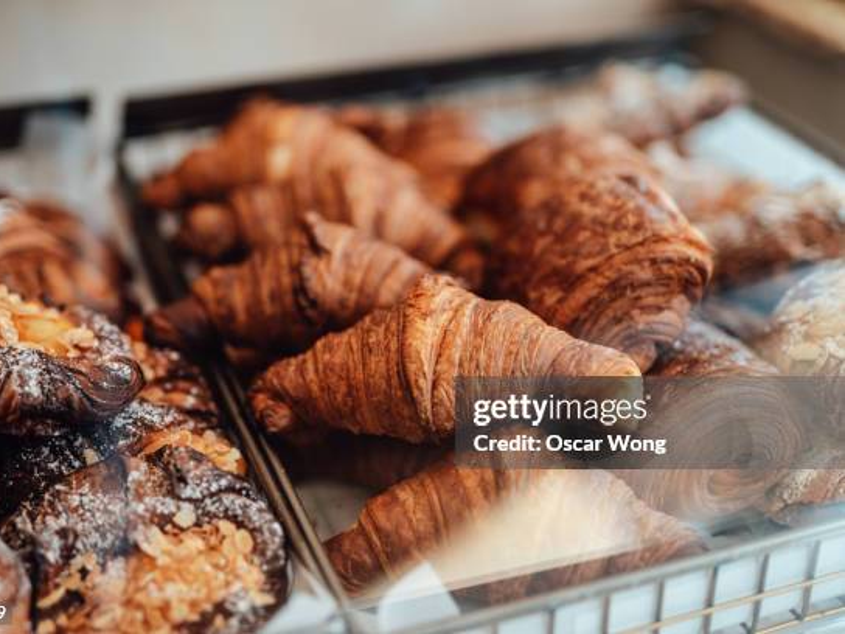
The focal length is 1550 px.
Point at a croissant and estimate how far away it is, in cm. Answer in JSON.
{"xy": [418, 365], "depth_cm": 59.8}
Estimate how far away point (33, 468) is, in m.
0.599
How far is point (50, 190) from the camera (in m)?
0.846
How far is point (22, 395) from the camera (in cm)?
58.3
